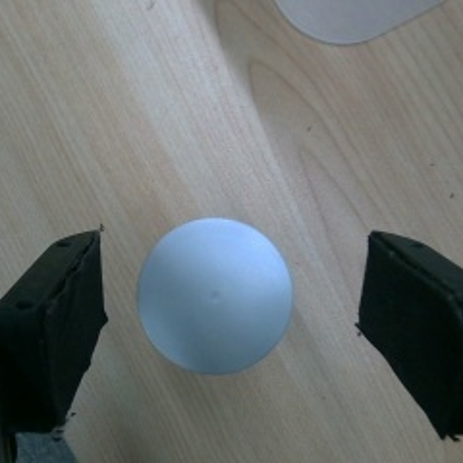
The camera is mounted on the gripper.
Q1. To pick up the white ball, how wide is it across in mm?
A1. 39 mm

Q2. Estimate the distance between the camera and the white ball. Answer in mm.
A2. 106 mm

